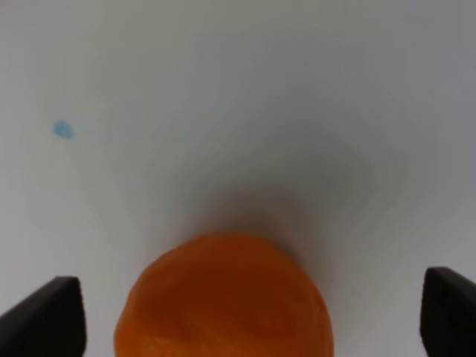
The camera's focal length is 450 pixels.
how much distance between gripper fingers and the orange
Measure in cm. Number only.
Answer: 2
